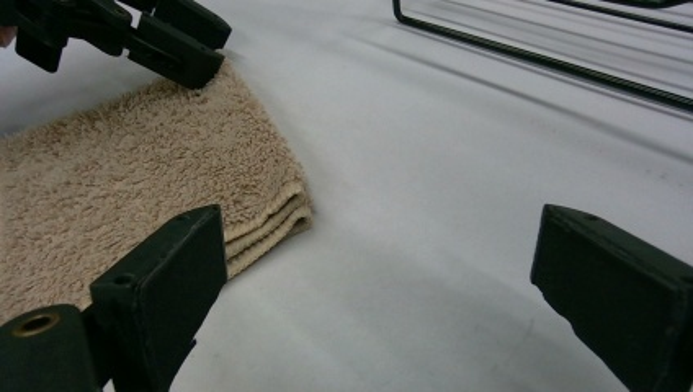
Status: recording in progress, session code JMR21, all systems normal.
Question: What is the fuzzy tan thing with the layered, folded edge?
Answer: A folded towel

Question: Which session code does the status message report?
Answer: The session code is JMR21.

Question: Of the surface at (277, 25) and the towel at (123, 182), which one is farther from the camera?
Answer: The surface at (277, 25).

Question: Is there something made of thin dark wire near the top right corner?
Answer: Yes, there is a dark wire rack near the top right corner.

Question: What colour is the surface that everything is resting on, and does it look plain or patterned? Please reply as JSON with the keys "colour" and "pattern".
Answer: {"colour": "white", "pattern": "plain"}

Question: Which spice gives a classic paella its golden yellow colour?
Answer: Saffron

